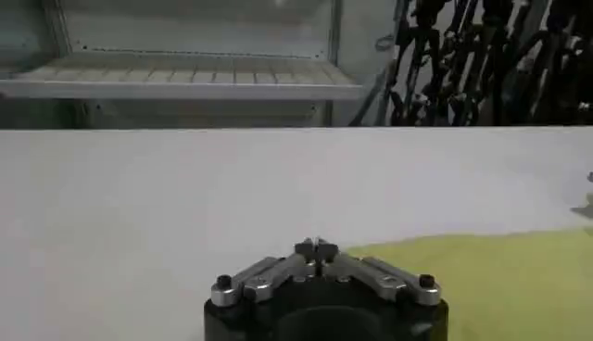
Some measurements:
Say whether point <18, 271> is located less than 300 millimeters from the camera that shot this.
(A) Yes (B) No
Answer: (A) Yes
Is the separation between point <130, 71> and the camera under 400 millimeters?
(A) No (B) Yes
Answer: (A) No
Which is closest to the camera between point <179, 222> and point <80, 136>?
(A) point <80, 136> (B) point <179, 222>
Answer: (B) point <179, 222>
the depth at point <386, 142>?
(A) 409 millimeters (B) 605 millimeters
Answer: (A) 409 millimeters
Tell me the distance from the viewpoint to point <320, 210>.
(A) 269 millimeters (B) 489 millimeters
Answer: (A) 269 millimeters
